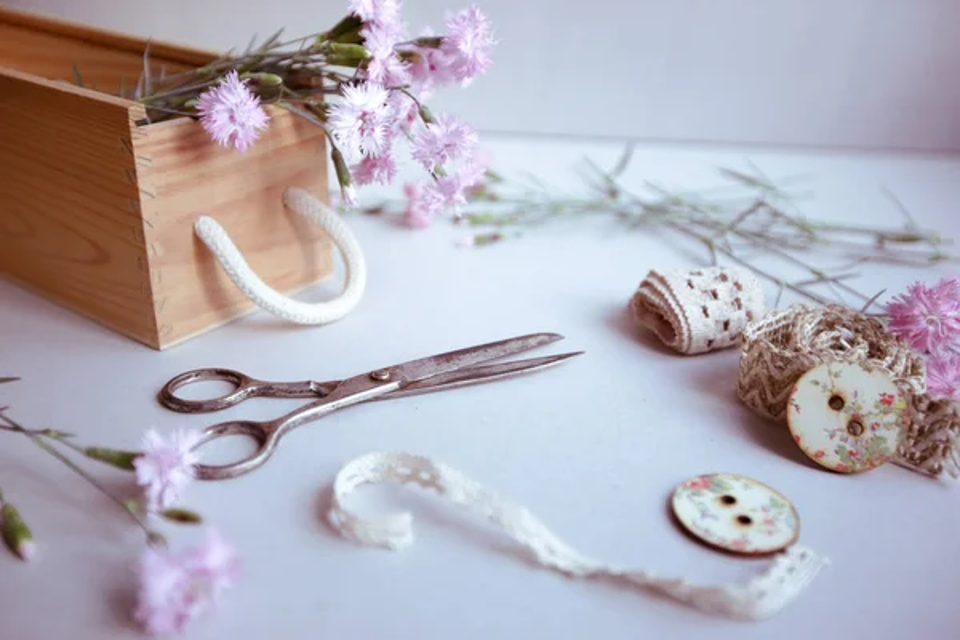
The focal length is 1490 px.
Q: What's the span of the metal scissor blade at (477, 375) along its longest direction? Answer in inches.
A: 3.1
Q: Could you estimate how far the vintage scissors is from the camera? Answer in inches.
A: 21.2
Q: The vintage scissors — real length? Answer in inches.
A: 6.0
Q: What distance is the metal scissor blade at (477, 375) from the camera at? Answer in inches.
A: 22.0
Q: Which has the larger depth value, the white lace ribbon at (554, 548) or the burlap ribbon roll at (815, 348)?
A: burlap ribbon roll
